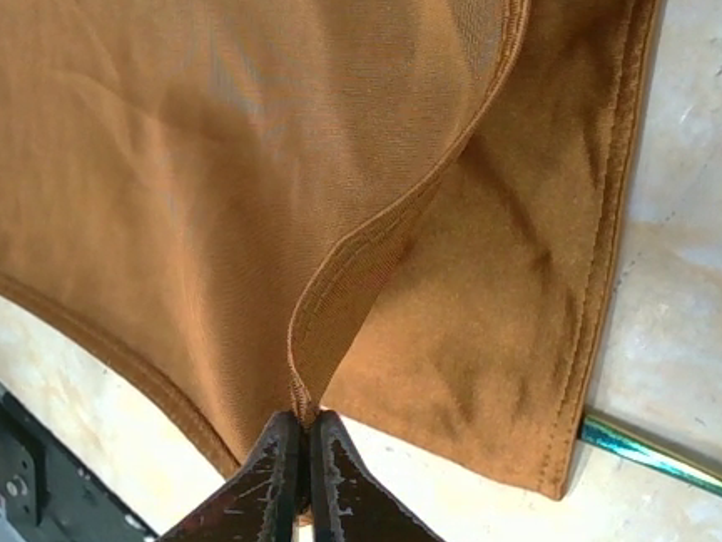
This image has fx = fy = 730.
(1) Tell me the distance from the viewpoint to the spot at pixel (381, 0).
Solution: 19.3 cm
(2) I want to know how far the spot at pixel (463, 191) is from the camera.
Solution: 20.1 cm
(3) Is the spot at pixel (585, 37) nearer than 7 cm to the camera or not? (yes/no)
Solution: no
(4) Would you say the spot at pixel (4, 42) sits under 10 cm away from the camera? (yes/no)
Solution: no
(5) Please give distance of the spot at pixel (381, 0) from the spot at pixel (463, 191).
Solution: 5.4 cm
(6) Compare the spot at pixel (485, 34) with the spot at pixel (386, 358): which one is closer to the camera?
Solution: the spot at pixel (485, 34)
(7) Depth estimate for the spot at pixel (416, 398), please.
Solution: 23.4 cm
